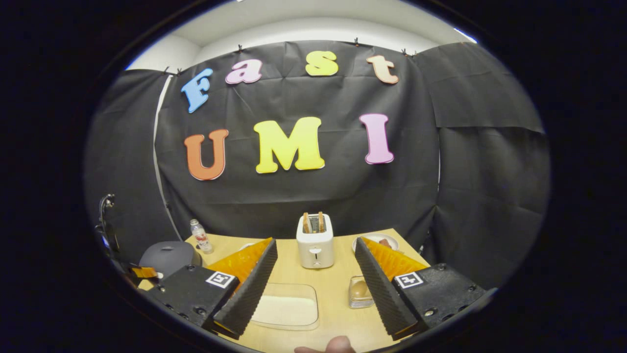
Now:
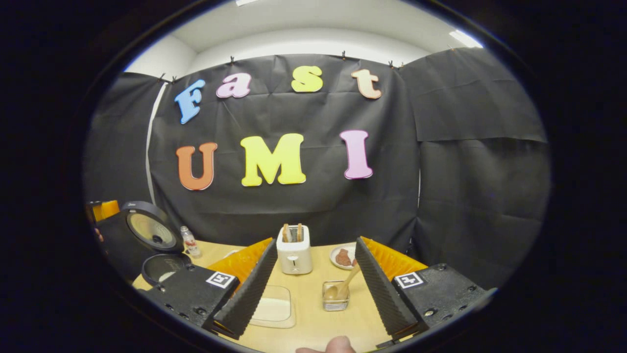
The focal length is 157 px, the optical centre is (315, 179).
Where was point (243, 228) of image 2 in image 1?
[258, 219]
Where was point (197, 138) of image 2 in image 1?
[207, 126]
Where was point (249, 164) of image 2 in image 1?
[264, 150]
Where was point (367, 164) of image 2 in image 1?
[388, 148]
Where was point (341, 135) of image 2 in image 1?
[360, 118]
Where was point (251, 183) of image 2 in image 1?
[266, 169]
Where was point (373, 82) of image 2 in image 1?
[389, 68]
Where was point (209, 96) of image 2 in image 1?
[218, 84]
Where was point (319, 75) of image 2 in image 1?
[334, 60]
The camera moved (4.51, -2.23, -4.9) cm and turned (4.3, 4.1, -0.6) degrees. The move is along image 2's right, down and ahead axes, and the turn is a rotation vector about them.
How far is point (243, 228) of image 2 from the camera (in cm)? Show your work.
Match in image 1: (258, 219)
Lens distortion: too large to triangulate
Estimated depth ≈ 80.4 cm
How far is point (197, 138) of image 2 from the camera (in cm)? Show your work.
Match in image 1: (207, 126)
Lens distortion: too large to triangulate
Estimated depth ≈ 71.7 cm
